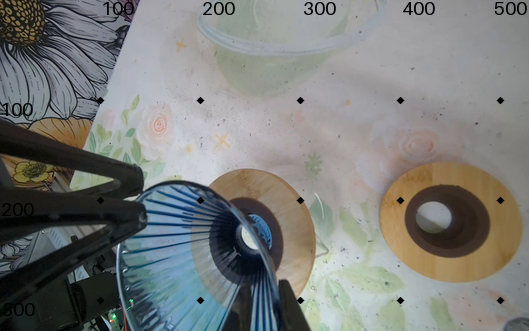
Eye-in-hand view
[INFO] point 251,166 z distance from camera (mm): 282
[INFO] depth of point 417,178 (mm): 187
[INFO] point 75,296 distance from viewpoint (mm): 258
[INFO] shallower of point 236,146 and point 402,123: point 402,123
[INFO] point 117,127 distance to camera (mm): 400
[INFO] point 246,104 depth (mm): 295
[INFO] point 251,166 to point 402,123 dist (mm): 185
